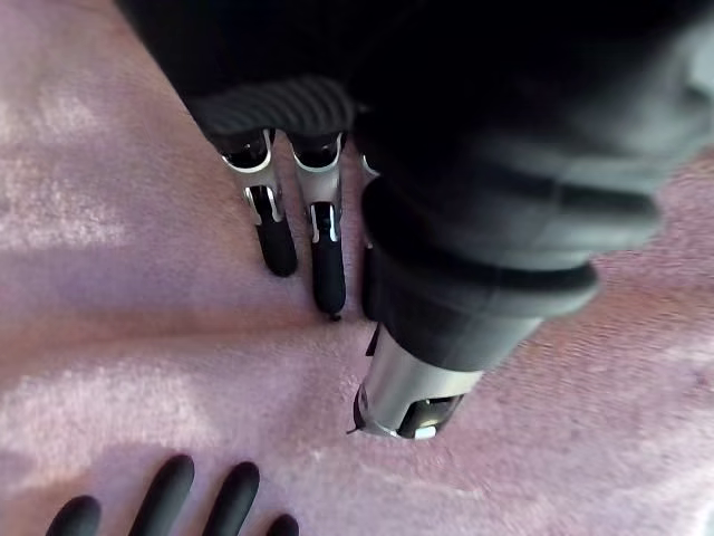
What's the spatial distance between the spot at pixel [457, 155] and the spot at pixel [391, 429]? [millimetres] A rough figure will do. Looks like 71 millimeters.
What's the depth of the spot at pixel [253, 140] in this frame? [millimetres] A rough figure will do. That's 91 millimeters.
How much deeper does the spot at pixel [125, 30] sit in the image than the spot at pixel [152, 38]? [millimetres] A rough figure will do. My estimate is 78 millimeters.
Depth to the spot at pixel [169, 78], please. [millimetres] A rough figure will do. Maybe 68 millimeters.
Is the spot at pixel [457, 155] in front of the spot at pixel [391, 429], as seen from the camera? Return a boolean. true
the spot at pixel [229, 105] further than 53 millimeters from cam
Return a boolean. true
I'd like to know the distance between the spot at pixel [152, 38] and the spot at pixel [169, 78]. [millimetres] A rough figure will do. About 8 millimeters, straight-line.
